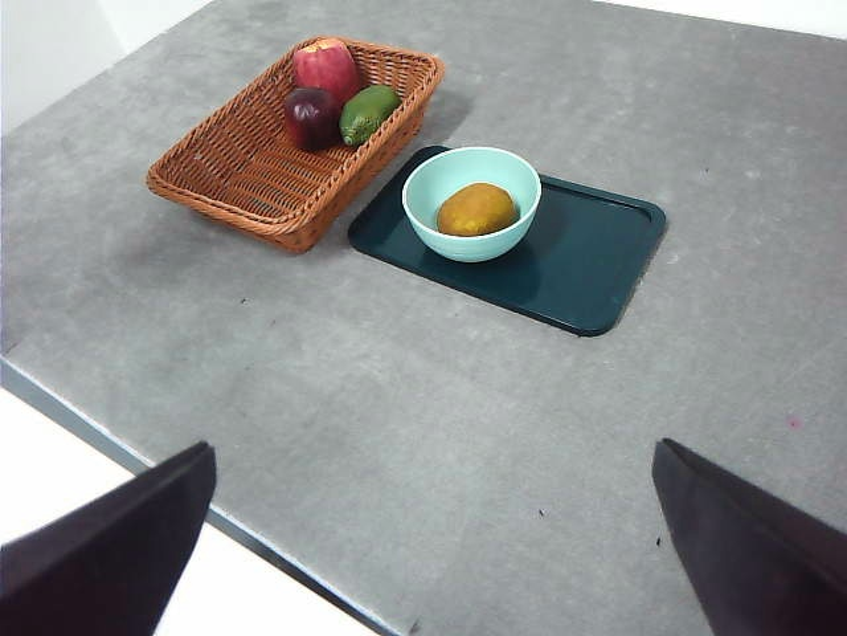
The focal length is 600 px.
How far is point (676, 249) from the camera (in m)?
0.528
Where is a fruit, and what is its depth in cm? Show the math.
Location: (477, 210)
Edges: (437, 214), (514, 204)
Span in the image = sqrt((514 - 437)^2 + (214 - 204)^2) = 78 px
True span ≈ 6.8 cm
Distance from the camera = focal length * true span / span in the image = 600 * 6.8 / 78 = 52.3 cm
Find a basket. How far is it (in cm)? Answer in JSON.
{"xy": [253, 172], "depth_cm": 64.9}
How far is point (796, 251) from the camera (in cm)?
51.2
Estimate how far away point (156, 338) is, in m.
0.531
